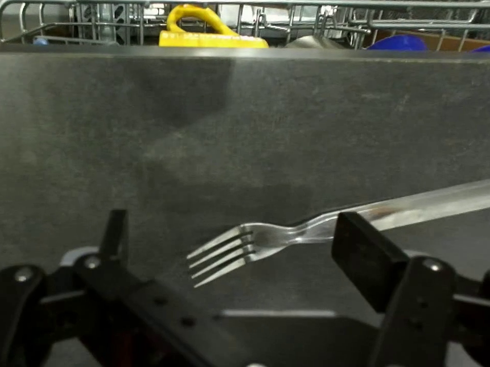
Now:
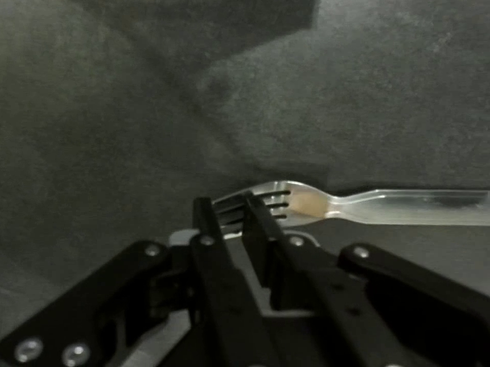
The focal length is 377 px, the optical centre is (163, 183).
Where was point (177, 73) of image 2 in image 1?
[210, 185]
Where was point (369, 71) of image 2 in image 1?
[357, 138]
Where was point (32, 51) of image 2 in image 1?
[95, 205]
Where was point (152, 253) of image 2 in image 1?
on the gripper
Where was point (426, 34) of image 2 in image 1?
[389, 102]
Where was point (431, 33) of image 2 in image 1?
[393, 100]
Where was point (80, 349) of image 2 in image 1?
on the gripper
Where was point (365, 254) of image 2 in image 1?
on the gripper
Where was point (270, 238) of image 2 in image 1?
on the gripper
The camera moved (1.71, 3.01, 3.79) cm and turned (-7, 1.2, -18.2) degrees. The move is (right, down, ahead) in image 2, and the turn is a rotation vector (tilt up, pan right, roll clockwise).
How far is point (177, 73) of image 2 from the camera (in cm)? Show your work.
Same point in image 1: (210, 185)
Lens distortion: small
Without the rotation = (210, 185) rotated by (7, -1.2, 18.2) degrees = (207, 153)
Parallax in y = 153 − 73 = 80 px
Pixels from centre = 153 − 183 = -30 px
Depth = (focal length × move down − pixels from centre × move ahead) ÷ parallax = (377 × 3.01 − (-30) × 3.79) ÷ 80 = (1134.77 − (-113.7)) ÷ 80 = 1248.47 ÷ 80 = 15.6 cm
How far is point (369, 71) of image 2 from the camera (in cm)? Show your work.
Same point in image 1: (357, 138)
Lens distortion: small
Without the rotation = (357, 138) rotated by (7, -1.2, 18.2) degrees = (361, 154)
Parallax in y = 154 − 71 = 83 px
Pixels from centre = 154 − 183 = -29 px
Depth = (focal length × move down − pixels from centre × move ahead) ÷ parallax = (377 × 3.01 − (-29) × 3.79) ÷ 83 = (1134.77 − (-109.91)) ÷ 83 = 1244.68 ÷ 83 = 15.0 cm
